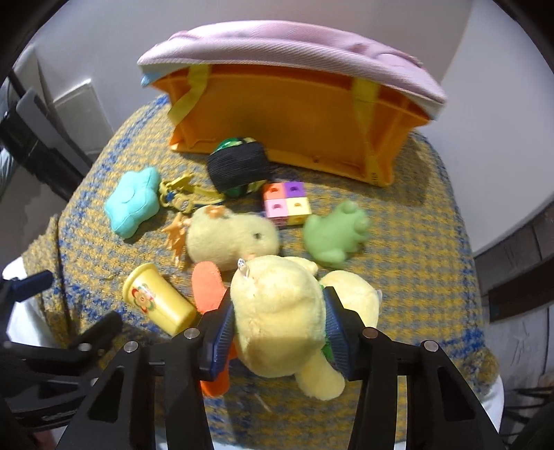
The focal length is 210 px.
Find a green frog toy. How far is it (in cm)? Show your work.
Position in the image: (332, 235)
Opposite edges: (319, 216), (356, 251)
Apparent span = sqrt((356 - 319)^2 + (251 - 216)^2) = 51 px
Physical span ≈ 4.7 cm
Distance from the camera = focal length * physical span / apparent span = 210 * 4.7 / 51 = 19.4 cm
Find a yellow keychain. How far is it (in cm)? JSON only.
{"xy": [180, 194], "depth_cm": 19.7}
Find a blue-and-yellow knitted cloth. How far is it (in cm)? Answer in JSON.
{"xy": [416, 263], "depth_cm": 19.6}
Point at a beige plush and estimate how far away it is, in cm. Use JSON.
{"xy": [229, 239], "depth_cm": 15.0}
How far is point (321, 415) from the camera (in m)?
0.13
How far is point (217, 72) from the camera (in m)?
0.14
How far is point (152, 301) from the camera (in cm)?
13.3
